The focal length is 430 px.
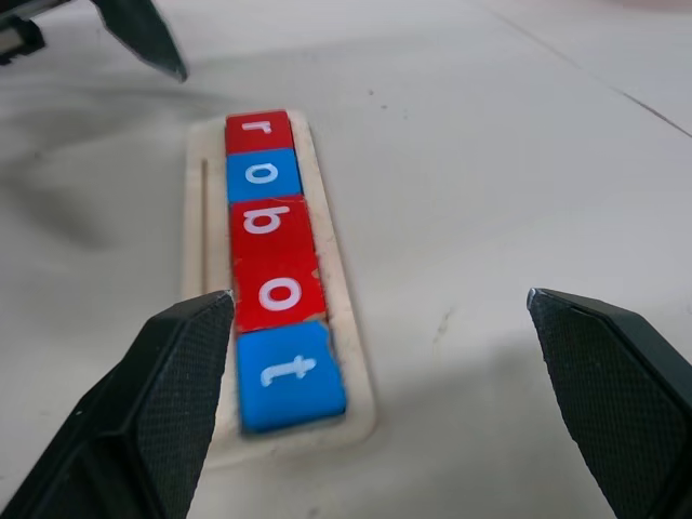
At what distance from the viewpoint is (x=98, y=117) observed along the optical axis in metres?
0.228

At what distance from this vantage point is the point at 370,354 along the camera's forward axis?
14.4 cm

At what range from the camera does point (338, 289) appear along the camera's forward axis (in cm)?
16.0

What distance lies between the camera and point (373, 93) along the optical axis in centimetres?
24.0

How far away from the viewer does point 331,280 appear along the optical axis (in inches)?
6.40

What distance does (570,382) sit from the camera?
0.085 m

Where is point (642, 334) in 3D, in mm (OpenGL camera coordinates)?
(51, -13, -71)

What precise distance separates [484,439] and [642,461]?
2.45 inches

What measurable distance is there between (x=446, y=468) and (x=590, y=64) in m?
0.262

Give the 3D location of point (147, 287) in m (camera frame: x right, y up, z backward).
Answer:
(-0.074, -0.011, -0.163)

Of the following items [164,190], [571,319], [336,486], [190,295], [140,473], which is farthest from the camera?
[164,190]

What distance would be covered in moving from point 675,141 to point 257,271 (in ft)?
0.720

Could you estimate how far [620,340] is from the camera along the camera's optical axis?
0.070 m

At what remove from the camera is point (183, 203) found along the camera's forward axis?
19.0 cm

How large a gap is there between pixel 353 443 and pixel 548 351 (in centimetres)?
6.4

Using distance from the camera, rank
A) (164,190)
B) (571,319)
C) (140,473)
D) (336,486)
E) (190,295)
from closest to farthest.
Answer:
(140,473), (571,319), (336,486), (190,295), (164,190)

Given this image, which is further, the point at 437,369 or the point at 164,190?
the point at 164,190

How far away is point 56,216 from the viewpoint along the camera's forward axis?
0.606 ft

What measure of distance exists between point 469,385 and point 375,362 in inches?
1.22

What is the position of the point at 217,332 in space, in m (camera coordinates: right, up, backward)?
(-0.026, -0.016, -0.092)

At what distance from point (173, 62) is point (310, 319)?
11.6cm

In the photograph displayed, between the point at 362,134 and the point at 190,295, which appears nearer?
the point at 190,295

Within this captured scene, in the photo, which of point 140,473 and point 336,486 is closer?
point 140,473
